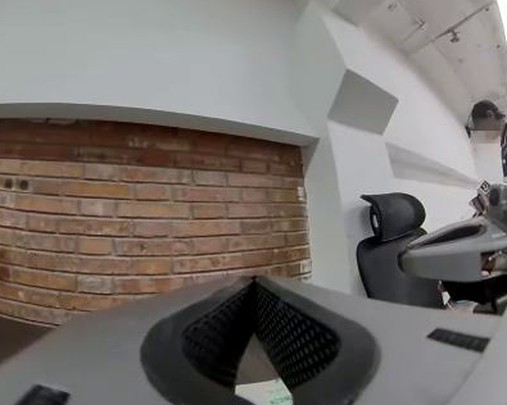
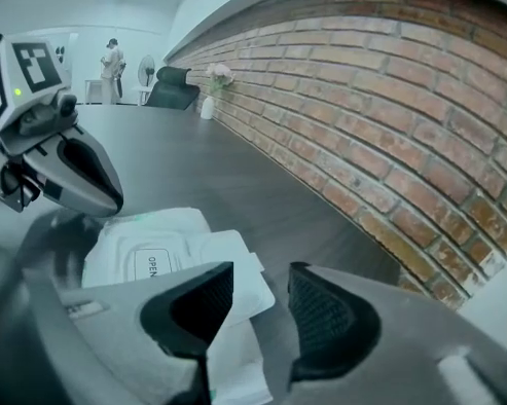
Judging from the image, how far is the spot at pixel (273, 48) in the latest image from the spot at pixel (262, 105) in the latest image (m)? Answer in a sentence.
distance from the spot at pixel (273, 48) in the latest image to the spot at pixel (262, 105) in the latest image is roughly 0.251m

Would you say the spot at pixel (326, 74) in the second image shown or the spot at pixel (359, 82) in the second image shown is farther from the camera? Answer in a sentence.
Of the spot at pixel (326, 74) in the second image shown and the spot at pixel (359, 82) in the second image shown, the one with the larger depth is the spot at pixel (326, 74) in the second image shown.

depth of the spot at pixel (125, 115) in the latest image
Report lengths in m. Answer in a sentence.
From the lens, the spot at pixel (125, 115) in the latest image is about 0.496m away.

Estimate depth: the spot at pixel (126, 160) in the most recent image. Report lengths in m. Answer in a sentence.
Along the camera's viewing axis, the spot at pixel (126, 160) in the most recent image is 0.275m out.

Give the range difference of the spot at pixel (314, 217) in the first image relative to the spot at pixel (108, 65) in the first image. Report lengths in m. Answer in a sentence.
The depth offset of the spot at pixel (314, 217) in the first image relative to the spot at pixel (108, 65) in the first image is 0.349m.

